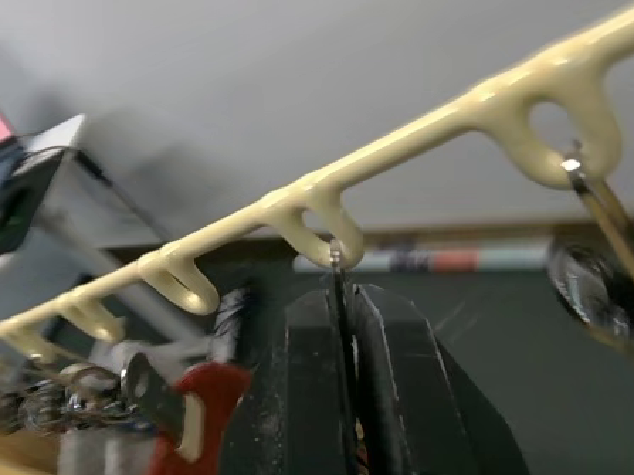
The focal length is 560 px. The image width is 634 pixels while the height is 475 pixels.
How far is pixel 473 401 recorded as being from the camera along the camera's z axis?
0.223 feet

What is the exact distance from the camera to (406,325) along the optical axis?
80 mm

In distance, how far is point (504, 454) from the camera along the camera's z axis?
0.063 metres

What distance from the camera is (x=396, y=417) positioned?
0.213ft

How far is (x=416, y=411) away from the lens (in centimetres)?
6.5

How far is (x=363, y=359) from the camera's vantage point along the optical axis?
8.0 cm

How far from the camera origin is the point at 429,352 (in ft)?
0.245

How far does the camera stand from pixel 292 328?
7.9cm

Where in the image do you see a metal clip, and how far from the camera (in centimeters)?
[338, 272], 9.9 centimeters
